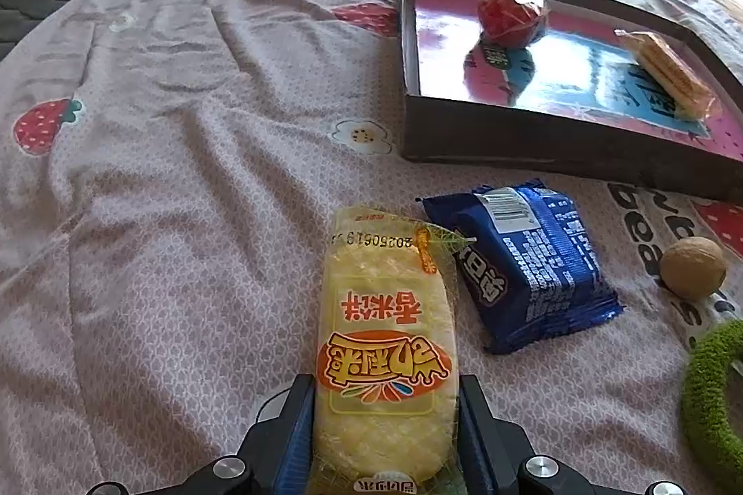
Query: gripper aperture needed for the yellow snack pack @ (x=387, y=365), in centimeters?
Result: I'd estimate 3.8 centimetres.
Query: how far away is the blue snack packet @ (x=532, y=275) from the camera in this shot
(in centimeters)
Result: It's about 14.4 centimetres away.
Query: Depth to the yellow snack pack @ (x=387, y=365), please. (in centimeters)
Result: Depth: 11.3 centimetres.
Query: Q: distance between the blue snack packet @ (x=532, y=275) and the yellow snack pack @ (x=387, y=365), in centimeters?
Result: Estimated: 6.4 centimetres.
